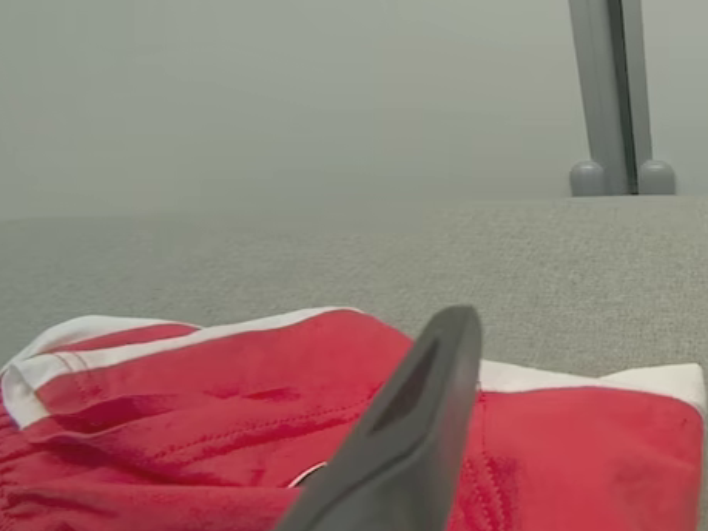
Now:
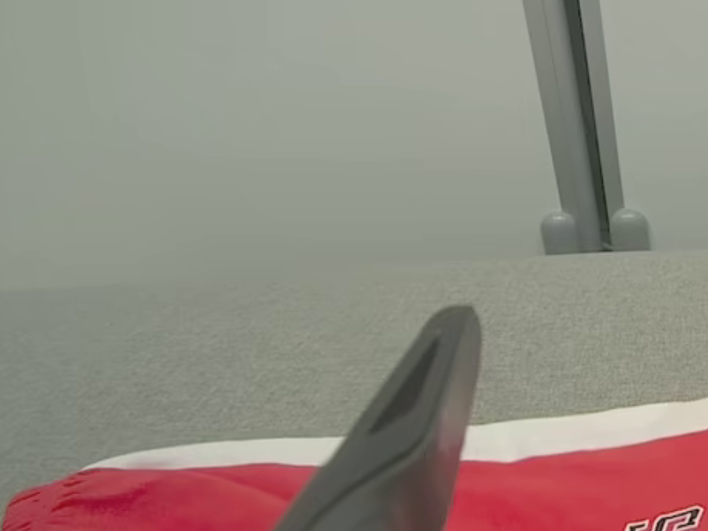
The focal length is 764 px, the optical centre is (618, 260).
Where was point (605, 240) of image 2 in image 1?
[633, 185]
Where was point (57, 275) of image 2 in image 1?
[94, 208]
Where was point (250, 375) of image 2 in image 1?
[307, 295]
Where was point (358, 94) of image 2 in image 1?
[394, 37]
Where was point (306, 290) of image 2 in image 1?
[353, 221]
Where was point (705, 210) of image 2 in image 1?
out of view
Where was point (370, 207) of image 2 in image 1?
[402, 150]
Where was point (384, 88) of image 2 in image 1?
[420, 31]
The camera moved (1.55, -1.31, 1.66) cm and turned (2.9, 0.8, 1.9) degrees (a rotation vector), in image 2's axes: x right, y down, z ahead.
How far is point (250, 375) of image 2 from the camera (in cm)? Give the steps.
In image 1: (307, 295)
Lens distortion: small
Corrected for the turn = (307, 295) rotated by (-2.9, -0.8, -1.9) degrees = (295, 345)
Parallax in x = 295 - 250 = 45 px
Pixels from centre = 295 - 618 = -323 px
Depth = (focal length · move right - pixels from centre · move ahead) / parallax = (764 · 1.55 - (-323) · 1.66) / 45 = (1184.2 - (-536.18)) / 45 = 1720.38 / 45 = 38.2 cm
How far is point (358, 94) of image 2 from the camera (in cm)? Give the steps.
In image 1: (394, 37)
Lens distortion: small
Corrected for the turn = (394, 37) rotated by (-2.9, -0.8, -1.9) degrees = (379, 85)
Parallax in x = 379 - 358 = 21 px
Pixels from centre = 379 - 618 = -239 px
Depth = (focal length · move right - pixels from centre · move ahead) / parallax = (764 · 1.55 - (-239) · 1.66) / 21 = (1184.2 - (-396.74)) / 21 = 1580.94 / 21 = 75.3 cm
